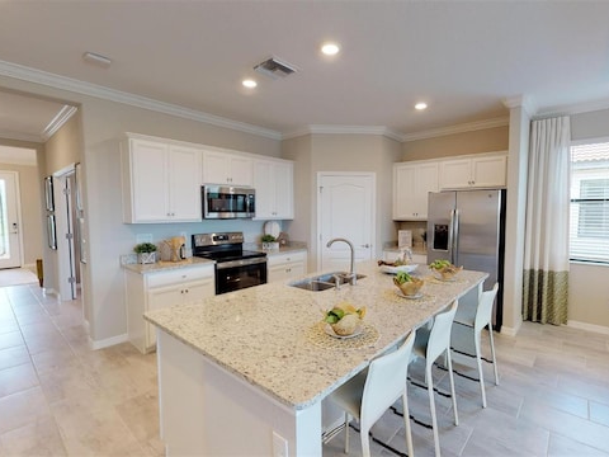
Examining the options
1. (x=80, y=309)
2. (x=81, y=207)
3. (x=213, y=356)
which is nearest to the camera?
(x=213, y=356)

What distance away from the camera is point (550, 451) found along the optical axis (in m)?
1.82

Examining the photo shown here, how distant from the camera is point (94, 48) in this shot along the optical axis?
2.59 m

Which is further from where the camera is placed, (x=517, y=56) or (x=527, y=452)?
(x=517, y=56)

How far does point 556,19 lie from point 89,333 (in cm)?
499

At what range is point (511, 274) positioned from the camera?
3.44 meters

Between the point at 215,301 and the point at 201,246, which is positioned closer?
the point at 215,301

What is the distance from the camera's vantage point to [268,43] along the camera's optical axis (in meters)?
2.40

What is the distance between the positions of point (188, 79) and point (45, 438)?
2954 mm

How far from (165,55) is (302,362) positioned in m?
2.58

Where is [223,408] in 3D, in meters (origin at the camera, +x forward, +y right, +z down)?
(1.45, -0.35, 0.79)

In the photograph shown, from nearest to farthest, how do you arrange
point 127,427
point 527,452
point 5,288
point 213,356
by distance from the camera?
1. point 213,356
2. point 527,452
3. point 127,427
4. point 5,288

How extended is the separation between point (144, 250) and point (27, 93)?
1709 millimetres

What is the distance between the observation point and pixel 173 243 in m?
3.79

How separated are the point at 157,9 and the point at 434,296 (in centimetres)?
253

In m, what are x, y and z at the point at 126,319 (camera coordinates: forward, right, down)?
(3.74, -1.94, 1.00)

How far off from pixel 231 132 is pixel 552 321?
16.0ft

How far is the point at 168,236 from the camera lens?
4.04m

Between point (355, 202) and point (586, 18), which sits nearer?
point (586, 18)

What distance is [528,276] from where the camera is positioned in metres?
3.82

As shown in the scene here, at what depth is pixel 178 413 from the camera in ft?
5.86

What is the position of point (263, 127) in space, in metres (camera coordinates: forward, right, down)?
(4.81, -0.58, -1.49)

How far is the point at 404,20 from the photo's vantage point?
2031mm
